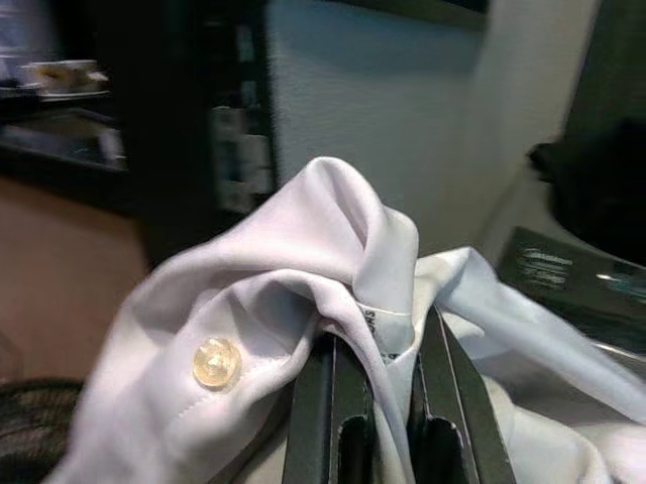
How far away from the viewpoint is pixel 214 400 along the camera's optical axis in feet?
0.278

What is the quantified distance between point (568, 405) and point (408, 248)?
0.189ft

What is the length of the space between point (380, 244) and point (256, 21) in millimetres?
219

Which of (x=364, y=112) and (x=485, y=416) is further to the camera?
(x=364, y=112)

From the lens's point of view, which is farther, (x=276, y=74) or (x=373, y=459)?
(x=276, y=74)

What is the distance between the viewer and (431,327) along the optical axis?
82mm

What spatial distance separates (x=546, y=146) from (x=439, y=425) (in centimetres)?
52.4

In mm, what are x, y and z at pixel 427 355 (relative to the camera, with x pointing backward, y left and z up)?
(-75, -18, -21)

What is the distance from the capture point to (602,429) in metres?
0.097

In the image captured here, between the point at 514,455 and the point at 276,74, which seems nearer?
the point at 514,455

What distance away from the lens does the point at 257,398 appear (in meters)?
0.080

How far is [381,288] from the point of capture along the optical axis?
7.7 centimetres

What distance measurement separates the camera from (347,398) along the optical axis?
0.220 feet

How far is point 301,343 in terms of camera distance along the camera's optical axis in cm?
8.0

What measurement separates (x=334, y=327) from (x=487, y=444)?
0.030m

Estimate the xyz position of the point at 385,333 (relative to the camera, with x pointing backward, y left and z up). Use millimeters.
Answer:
(-75, -11, -17)

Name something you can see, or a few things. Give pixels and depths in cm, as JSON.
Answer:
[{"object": "pale button", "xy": [216, 362], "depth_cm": 8.6}]

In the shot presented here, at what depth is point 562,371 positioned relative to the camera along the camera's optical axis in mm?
96
